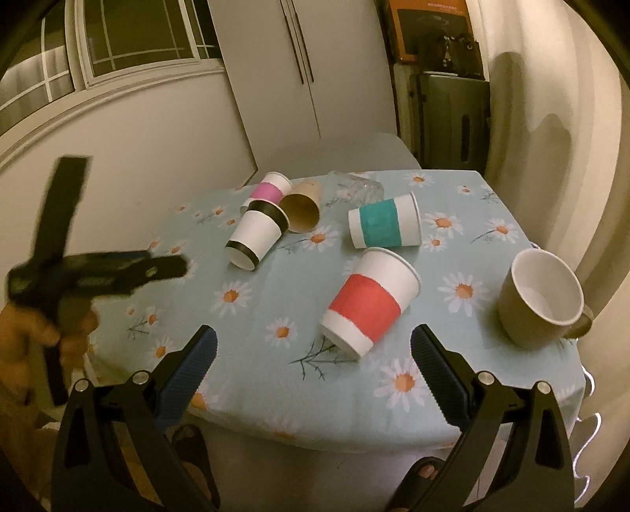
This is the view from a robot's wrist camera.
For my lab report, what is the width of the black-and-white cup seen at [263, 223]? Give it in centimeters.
5.9

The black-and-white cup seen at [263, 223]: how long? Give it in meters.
0.106

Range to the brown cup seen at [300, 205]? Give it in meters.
0.373

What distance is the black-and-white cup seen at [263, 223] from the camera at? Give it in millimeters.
340

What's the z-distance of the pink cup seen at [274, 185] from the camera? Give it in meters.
0.416

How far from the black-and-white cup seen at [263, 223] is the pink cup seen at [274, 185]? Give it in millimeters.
111

